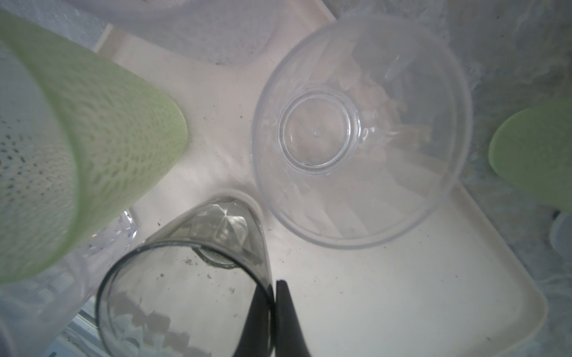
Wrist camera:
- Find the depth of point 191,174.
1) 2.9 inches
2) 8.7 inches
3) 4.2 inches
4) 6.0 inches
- 4) 6.0 inches
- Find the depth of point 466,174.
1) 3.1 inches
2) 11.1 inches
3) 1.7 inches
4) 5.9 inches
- 4) 5.9 inches
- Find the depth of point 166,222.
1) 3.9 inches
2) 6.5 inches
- 2) 6.5 inches
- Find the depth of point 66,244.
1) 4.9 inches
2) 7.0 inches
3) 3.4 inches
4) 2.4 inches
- 4) 2.4 inches
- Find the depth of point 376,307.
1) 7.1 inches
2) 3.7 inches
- 1) 7.1 inches
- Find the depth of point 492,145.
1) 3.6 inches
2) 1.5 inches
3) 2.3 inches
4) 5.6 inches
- 4) 5.6 inches
